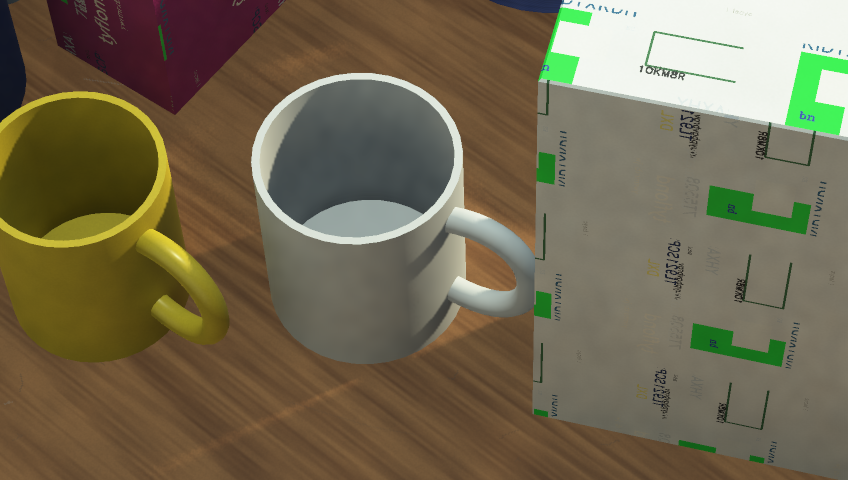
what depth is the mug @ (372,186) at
About 94.7 centimetres.
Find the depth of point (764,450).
About 87.9 centimetres.
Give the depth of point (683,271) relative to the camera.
About 79.6 centimetres.
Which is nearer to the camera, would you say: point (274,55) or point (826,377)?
Point (826,377).
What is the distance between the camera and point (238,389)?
About 91.2 centimetres.
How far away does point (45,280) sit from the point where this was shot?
About 87.5 centimetres.
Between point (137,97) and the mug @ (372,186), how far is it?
About 11.5 centimetres.
